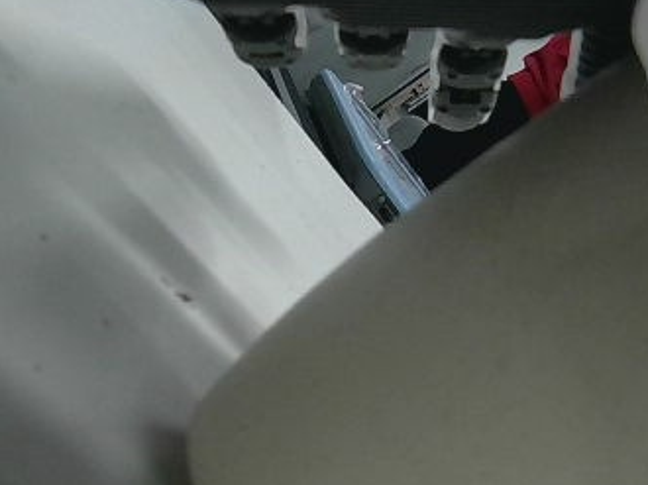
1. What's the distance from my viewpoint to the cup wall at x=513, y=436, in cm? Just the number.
10.9
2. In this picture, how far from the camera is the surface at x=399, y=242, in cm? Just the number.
12.2
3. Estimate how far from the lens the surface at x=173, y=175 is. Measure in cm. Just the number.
25.4
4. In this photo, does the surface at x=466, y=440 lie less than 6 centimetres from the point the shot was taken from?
no
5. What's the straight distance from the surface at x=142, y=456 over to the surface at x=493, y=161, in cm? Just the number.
7.5
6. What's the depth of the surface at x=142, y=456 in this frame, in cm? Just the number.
14.8
